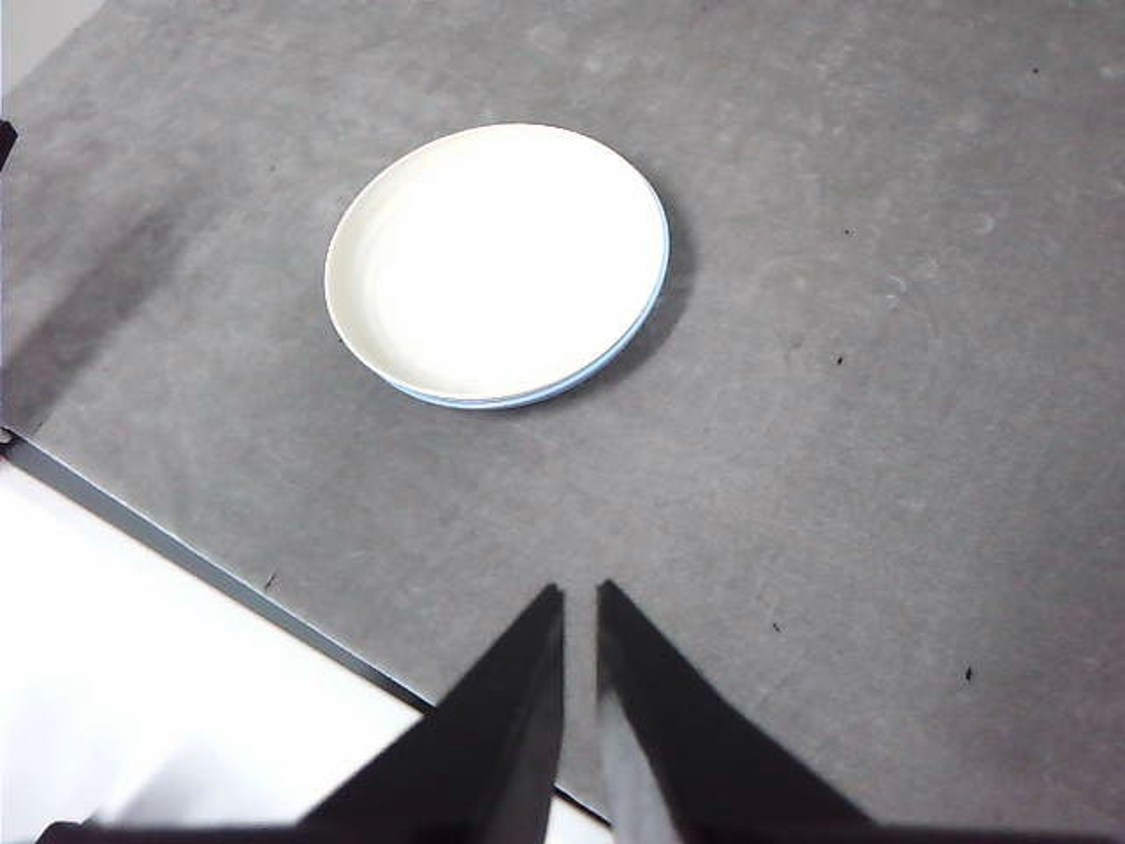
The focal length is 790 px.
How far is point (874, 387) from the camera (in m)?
0.41
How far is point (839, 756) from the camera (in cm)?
33.9
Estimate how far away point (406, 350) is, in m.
0.47
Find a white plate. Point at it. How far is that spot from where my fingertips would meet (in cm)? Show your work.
Where the fingertips would meet: pixel (582, 610), depth ≈ 12.3 cm
White plate: pixel (498, 262), depth ≈ 49.2 cm
Ahead = object depth - fingertip depth = 49.2 - 12.3 = 36.9 cm
Right of the fingertips ≈ -5.0 cm
Down from the fingertips ≈ -12.7 cm
Distance = √(ahead² + right² + down²) = √(36.9² + (-5.0)² + (-12.7)²) = 39.3 cm
